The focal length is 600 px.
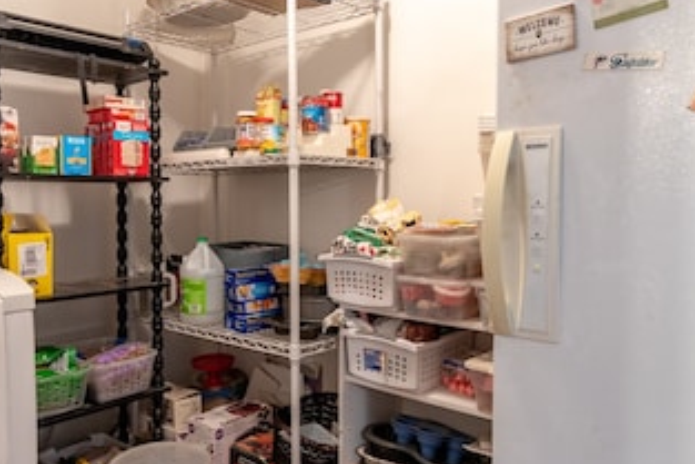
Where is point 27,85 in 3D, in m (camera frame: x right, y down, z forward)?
(-1.16, -0.53, 2.05)

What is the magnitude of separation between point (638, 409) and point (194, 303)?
1.48 meters

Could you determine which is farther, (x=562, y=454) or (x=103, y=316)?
(x=103, y=316)

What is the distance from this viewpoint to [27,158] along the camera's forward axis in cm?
171

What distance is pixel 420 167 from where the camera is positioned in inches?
77.4

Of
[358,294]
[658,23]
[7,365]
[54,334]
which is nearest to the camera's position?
[658,23]

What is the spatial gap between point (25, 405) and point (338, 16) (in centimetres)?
160

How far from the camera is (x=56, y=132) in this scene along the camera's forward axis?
214cm

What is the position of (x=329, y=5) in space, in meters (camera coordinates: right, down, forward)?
(-0.07, -0.80, 2.11)

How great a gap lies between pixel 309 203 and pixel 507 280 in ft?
4.41

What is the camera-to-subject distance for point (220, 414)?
207cm

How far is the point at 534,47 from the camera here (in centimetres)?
95

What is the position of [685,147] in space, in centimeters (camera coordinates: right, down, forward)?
(43, -11, 82)

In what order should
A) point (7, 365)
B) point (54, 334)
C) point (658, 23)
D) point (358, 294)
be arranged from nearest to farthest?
point (658, 23) < point (7, 365) < point (358, 294) < point (54, 334)

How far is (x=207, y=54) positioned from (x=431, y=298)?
5.51 feet

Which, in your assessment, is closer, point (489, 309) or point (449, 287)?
point (489, 309)

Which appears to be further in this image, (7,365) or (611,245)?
(7,365)

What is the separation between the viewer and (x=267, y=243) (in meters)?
2.40

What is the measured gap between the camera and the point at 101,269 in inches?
88.9

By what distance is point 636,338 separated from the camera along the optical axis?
0.86 metres

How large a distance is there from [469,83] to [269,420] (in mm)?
1345

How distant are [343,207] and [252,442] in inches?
34.3

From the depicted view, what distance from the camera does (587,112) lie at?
2.97 feet
